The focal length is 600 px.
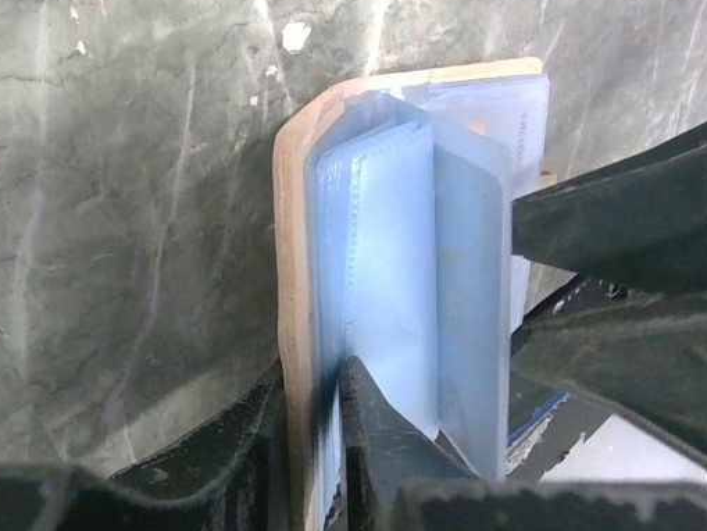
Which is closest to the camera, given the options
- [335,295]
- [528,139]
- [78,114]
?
[78,114]

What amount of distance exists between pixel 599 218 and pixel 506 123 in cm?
4.9

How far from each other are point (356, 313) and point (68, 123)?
2.92 inches

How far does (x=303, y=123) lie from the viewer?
0.467ft

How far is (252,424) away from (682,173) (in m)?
0.12

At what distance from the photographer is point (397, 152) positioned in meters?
0.15

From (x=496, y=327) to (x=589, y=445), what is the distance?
25.4 centimetres

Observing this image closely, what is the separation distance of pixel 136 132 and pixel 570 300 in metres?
0.23

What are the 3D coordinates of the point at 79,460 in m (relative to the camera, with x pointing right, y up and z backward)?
(-0.064, -0.046, -0.137)

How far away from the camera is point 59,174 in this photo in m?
0.12

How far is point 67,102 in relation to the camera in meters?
0.11

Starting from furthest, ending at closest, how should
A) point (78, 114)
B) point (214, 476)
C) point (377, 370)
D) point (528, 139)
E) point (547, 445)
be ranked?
point (547, 445) > point (528, 139) > point (377, 370) > point (78, 114) > point (214, 476)

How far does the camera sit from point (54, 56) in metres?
0.11

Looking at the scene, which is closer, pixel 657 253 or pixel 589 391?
pixel 589 391

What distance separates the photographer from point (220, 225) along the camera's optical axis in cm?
14.5

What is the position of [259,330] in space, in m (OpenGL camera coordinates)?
(-0.026, -0.018, -0.163)

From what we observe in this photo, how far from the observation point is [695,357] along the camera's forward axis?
0.389 ft

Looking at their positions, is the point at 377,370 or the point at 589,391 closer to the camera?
the point at 589,391

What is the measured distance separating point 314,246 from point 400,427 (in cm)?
4.7

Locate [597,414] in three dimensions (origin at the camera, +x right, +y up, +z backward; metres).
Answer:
(0.149, -0.091, -0.362)

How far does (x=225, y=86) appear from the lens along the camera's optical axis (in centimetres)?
13.6

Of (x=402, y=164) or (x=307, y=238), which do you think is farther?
(x=402, y=164)

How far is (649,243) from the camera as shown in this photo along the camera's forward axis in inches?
6.42
